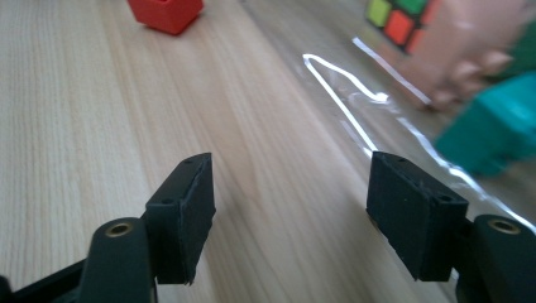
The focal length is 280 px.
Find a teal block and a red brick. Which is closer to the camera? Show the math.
Teal block: at (499, 130), depth ≈ 9.5 cm
Red brick: at (164, 14), depth ≈ 15.4 cm
Depths: 9.5 < 15.4
Answer: teal block
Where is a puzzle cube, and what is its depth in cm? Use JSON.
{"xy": [397, 19], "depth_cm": 14.9}
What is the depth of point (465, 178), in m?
0.11
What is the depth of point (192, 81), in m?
0.15
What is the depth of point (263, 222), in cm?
10.8
